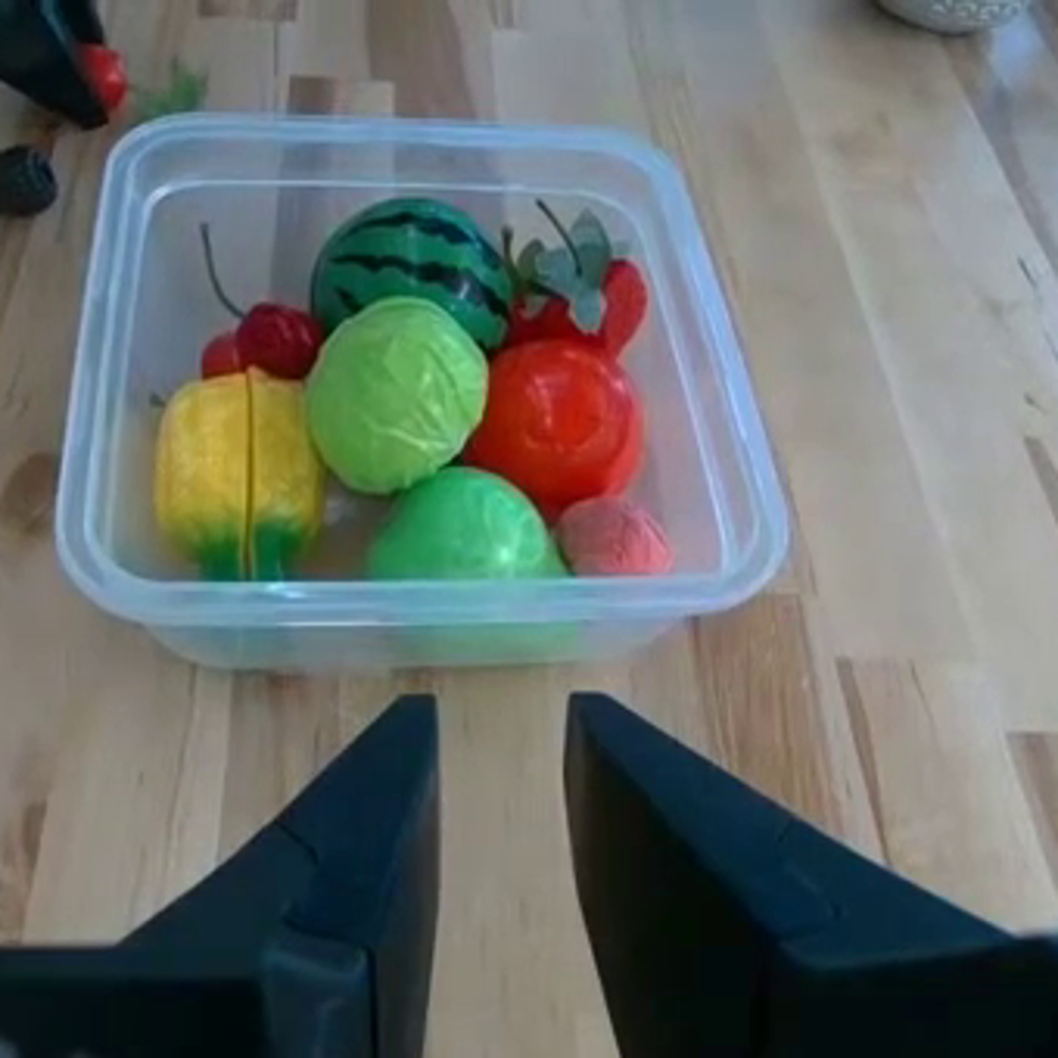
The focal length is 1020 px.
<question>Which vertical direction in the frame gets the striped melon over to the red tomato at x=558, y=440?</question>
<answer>Down.</answer>
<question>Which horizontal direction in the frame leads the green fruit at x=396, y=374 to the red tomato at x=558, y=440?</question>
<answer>Right.</answer>
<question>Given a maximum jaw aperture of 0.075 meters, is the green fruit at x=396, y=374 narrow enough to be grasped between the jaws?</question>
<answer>Yes.</answer>
